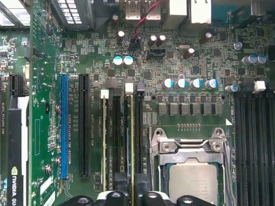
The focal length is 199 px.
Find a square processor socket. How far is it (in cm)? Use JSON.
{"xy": [194, 178], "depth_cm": 17.4}
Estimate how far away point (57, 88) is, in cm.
15.8
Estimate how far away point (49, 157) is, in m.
0.136
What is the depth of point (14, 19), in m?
0.165
